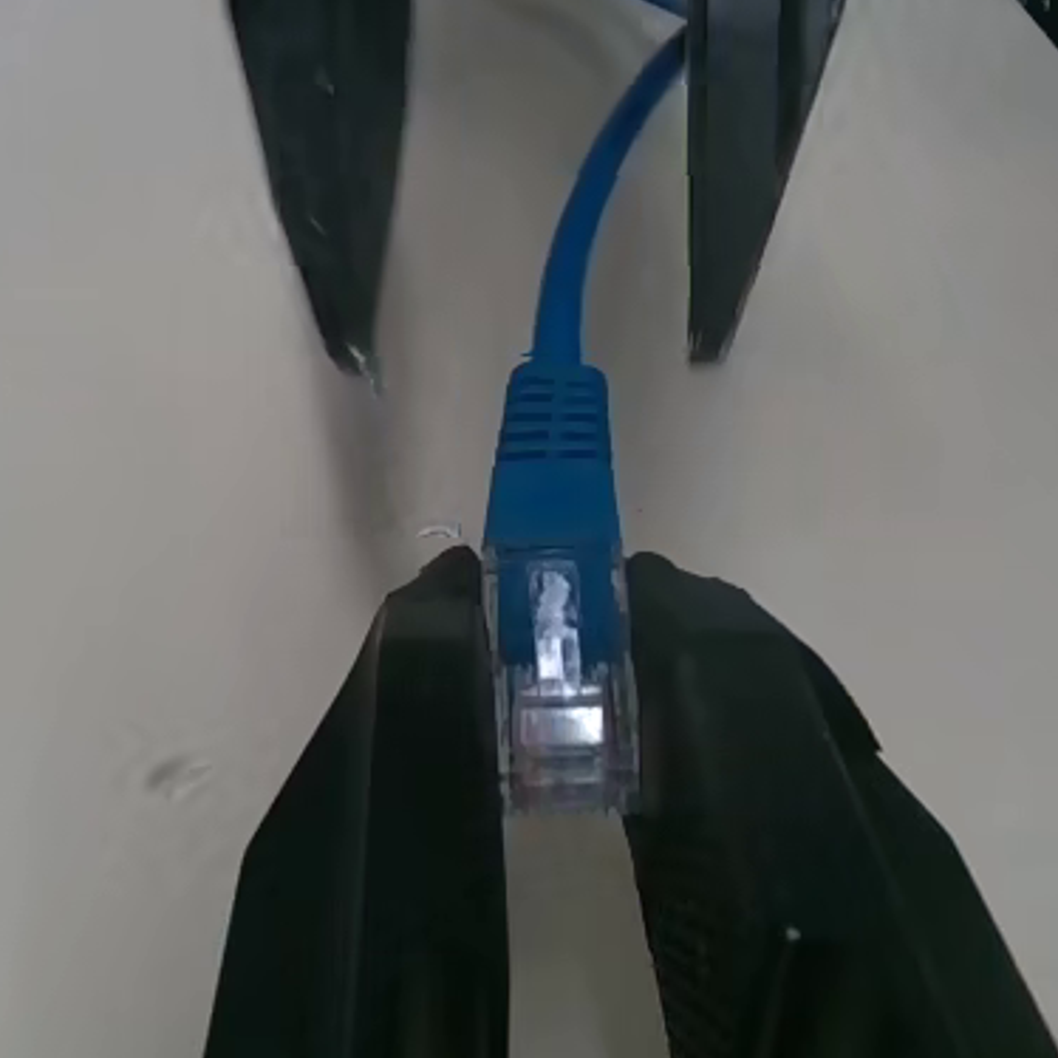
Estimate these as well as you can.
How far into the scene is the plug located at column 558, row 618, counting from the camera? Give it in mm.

Maybe 89 mm.

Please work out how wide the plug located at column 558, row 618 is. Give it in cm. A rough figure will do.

Best guess: 1 cm.

